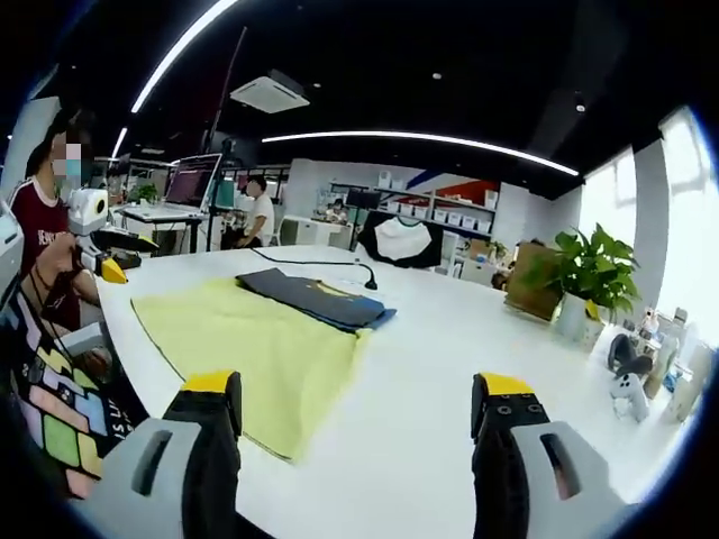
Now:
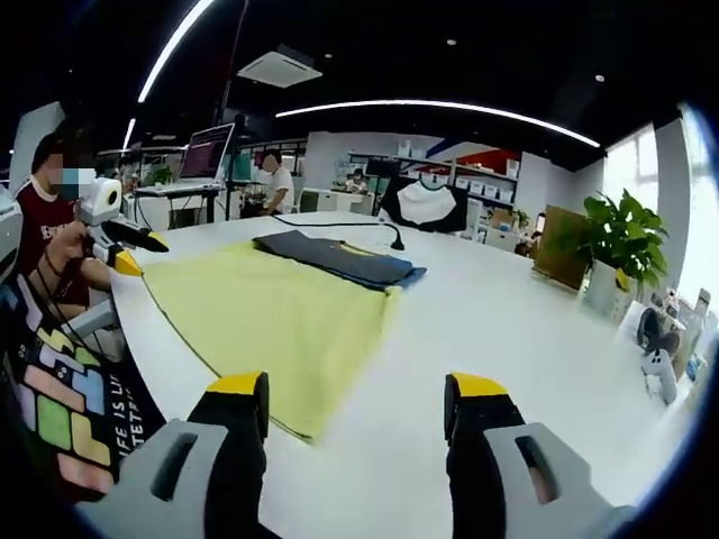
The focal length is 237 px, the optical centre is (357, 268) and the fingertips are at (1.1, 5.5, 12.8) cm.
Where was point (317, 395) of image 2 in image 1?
[294, 423]
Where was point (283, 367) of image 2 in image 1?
[262, 398]
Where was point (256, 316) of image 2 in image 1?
[240, 353]
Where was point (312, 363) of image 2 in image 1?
[289, 396]
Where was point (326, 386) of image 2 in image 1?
[302, 416]
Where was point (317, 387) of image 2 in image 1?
[294, 417]
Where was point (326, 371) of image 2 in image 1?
[301, 403]
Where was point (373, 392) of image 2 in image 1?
[342, 423]
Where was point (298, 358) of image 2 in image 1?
[277, 392]
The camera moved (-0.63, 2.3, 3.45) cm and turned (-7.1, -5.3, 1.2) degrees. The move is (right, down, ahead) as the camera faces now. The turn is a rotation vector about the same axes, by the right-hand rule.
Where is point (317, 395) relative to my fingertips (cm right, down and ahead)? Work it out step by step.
In image 1: (294, 423)
Lens distortion: too large to triangulate
Depth by eye ≈ 15.6 cm
Right of the camera ≈ -3.0 cm
Down from the camera ≈ 9.4 cm
From the fingertips = (right, down, depth) − fingertips = (-3.0, 9.4, 15.6) − (1.1, 5.5, 12.8) = (-4.1, 3.9, 2.8) cm
Is that point where the fingertips would close? no
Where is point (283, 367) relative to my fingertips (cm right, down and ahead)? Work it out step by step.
In image 1: (262, 398)
Lens distortion: too large to triangulate
Depth by eye ≈ 17.8 cm
Right of the camera ≈ -6.1 cm
Down from the camera ≈ 8.3 cm
From the fingertips = (right, down, depth) − fingertips = (-6.1, 8.3, 17.8) − (1.1, 5.5, 12.8) = (-7.2, 2.8, 5.0) cm
Is that point where the fingertips would close? no
